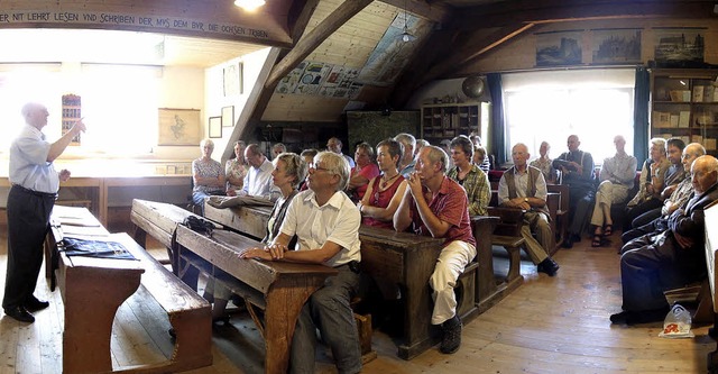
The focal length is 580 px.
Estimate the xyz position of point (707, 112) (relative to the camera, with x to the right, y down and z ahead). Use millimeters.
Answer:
(5062, -1076, 8461)

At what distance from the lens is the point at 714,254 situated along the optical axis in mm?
2775

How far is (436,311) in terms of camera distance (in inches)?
136

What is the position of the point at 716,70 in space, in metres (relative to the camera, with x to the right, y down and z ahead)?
(5.16, -1.68, 8.41)

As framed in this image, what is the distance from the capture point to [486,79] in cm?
1001

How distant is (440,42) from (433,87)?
0.98 meters

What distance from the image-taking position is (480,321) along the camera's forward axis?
4.00 m

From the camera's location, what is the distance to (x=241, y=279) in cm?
302

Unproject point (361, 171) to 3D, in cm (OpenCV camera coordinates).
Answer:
(3, -14, 530)

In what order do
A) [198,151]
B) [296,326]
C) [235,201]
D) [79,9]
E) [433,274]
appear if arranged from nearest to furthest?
1. [296,326]
2. [433,274]
3. [235,201]
4. [79,9]
5. [198,151]

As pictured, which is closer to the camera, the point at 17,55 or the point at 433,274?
the point at 433,274

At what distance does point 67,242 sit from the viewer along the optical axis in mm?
3471

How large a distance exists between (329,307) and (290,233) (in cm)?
52

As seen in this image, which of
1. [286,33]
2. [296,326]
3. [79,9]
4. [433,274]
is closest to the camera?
[296,326]

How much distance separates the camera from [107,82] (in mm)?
8516

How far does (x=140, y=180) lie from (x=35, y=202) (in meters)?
3.91

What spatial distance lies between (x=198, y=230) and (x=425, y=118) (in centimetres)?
709

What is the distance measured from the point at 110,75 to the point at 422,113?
201 inches

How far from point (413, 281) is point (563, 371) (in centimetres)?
93

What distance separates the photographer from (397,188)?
4.11 m

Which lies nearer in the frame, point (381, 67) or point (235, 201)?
point (235, 201)

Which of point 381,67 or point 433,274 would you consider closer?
point 433,274

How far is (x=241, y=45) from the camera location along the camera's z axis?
294 inches
